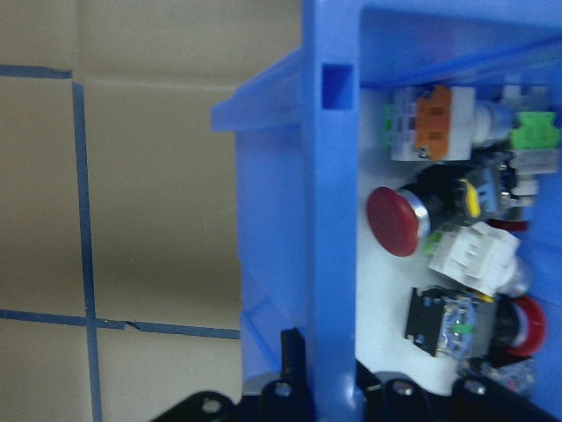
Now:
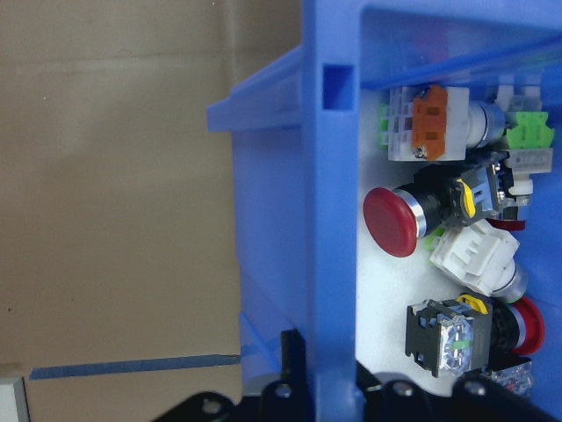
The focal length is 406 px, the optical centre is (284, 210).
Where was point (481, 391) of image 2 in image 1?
on the gripper
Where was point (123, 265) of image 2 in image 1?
out of view
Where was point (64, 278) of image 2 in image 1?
out of view
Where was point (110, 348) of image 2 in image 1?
out of view
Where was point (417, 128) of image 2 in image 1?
moved
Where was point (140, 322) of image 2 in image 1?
out of view
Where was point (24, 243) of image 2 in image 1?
out of view
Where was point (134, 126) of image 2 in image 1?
out of view
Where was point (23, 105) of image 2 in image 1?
out of view
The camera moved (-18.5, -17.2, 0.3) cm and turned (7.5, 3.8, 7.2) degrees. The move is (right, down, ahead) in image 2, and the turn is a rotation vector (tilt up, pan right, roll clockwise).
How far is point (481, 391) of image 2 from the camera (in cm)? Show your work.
Same point in image 1: it moves with the camera, so can't triangulate
Depth ≈ 10.7 cm
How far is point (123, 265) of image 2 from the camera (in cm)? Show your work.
Same point in image 1: out of view, so can't triangulate
Depth ≈ 32.9 cm
